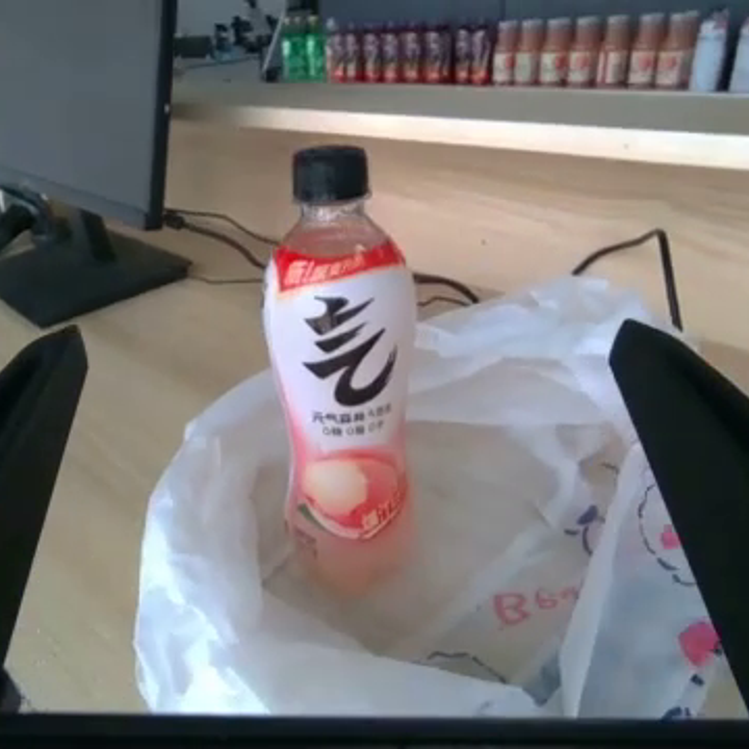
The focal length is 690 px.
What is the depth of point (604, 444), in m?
0.380
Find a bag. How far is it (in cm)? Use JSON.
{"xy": [539, 616], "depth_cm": 30.5}
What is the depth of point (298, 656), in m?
0.244
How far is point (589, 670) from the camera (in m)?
0.260
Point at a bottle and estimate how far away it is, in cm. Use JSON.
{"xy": [340, 292], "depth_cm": 26.0}
